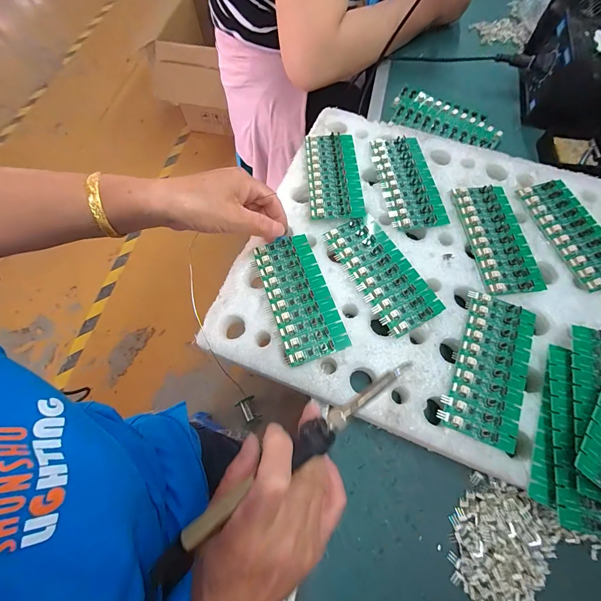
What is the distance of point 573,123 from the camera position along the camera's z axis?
425 millimetres

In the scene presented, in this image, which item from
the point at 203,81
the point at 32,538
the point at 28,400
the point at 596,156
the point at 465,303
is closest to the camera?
the point at 32,538

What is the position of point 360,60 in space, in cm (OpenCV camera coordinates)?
(9.6, -38.6, 50.5)

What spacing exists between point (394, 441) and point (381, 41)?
0.58 metres

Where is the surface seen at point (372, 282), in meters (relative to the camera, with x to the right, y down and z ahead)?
(0.074, -0.019, 0.326)

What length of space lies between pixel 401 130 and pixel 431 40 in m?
0.30

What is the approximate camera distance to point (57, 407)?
8.45 inches

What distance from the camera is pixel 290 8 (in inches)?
19.39

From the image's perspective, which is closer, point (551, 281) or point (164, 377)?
point (551, 281)

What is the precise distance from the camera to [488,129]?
17.60 inches

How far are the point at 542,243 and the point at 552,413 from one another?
18.5 cm

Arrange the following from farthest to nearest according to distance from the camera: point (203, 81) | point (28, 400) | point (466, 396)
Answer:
point (203, 81) → point (466, 396) → point (28, 400)

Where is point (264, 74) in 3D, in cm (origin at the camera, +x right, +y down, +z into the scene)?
(-7.7, -48.8, 68.0)

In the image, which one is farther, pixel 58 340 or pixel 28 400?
pixel 58 340

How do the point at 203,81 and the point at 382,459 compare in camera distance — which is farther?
the point at 203,81

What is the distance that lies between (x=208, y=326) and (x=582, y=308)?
1.250 ft

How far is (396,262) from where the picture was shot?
33.8cm

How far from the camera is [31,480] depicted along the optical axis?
0.18 meters

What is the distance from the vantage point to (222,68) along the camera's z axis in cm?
71.5

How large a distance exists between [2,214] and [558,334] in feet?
1.69

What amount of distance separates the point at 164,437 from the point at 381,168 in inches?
17.09

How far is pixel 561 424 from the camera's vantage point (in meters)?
0.26

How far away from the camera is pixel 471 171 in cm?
39.3
